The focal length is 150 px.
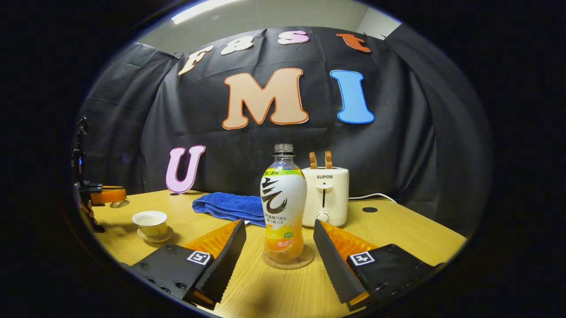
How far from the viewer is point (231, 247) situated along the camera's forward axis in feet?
0.298

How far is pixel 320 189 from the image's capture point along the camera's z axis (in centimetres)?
29.0

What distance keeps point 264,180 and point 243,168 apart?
45.8 centimetres

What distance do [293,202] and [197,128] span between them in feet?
2.270

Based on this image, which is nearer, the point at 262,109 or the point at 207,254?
the point at 207,254

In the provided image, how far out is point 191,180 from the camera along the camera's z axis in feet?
1.927

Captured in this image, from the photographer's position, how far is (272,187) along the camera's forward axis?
0.516 ft

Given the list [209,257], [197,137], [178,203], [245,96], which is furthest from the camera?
[197,137]

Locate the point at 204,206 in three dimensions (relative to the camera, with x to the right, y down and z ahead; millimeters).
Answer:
(-254, 159, 384)

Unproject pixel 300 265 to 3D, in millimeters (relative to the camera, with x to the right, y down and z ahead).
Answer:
(27, 187, 168)

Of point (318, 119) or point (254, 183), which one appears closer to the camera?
point (318, 119)

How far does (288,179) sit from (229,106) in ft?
1.875

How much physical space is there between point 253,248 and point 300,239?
11.5 centimetres

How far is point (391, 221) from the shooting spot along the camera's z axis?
26.8cm

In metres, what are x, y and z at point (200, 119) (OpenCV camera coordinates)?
(-0.429, -0.253, 0.601)

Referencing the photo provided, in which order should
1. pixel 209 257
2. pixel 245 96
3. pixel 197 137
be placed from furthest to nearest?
pixel 197 137, pixel 245 96, pixel 209 257

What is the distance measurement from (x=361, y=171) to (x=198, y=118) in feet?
2.651

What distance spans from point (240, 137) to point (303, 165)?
0.978ft

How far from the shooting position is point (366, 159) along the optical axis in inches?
18.67

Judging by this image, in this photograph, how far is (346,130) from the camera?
49.0cm

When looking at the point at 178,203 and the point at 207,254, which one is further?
the point at 178,203

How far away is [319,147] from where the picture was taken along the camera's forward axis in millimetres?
522

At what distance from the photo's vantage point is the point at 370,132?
0.461m
